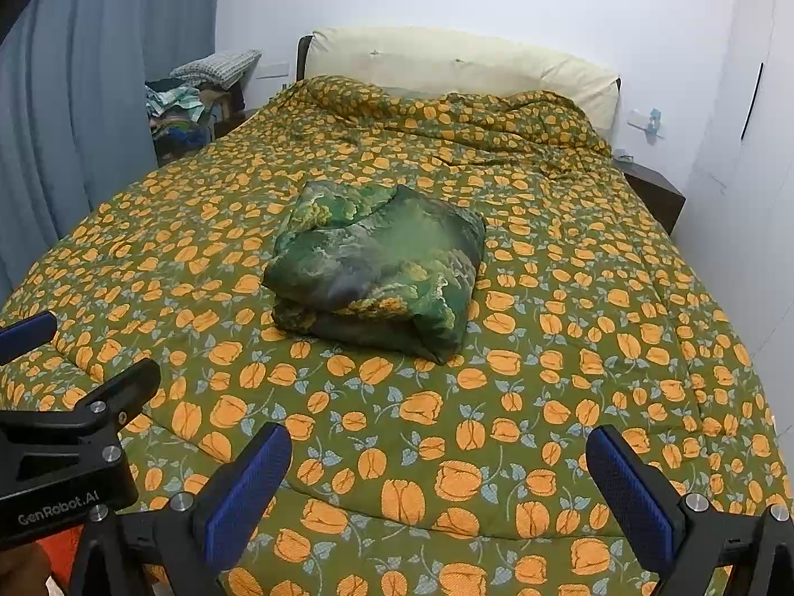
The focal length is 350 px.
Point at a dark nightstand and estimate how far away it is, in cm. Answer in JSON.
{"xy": [656, 192], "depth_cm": 138.8}
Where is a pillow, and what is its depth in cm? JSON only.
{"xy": [222, 67], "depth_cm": 128.2}
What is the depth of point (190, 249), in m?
0.584
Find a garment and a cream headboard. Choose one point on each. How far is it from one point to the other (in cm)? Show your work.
Garment: pixel (370, 264), depth ≈ 42.5 cm
Cream headboard: pixel (433, 62), depth ≈ 129.5 cm
Difference across the image ≈ 118.1 cm
Depth difference = 129.5 - 42.5 = 87.0 cm
Straight-line distance = √(difference across the image² + depth difference²) = √(118.1² + 87.0²) = 146.7 cm
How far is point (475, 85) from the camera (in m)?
1.319
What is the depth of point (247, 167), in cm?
88.5
